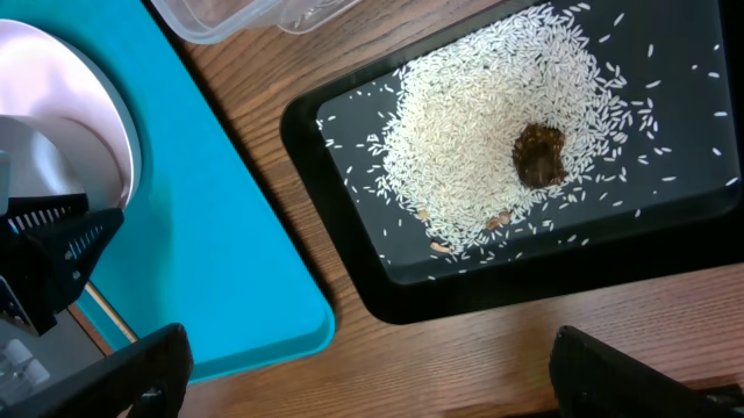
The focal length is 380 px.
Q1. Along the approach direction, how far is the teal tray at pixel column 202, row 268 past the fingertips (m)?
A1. It's 0.246 m.

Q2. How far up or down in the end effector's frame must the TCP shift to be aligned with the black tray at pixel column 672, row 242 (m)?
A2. Move 0.055 m down.

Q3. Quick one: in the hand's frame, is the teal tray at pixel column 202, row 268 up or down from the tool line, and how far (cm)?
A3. Go 14.3 cm down.

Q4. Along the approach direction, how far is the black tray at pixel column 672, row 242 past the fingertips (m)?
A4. It's 0.149 m.

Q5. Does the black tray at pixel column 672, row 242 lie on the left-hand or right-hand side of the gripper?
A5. Looks like right.

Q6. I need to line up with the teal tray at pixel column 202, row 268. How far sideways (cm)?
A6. Probably 16.9 cm to the left.

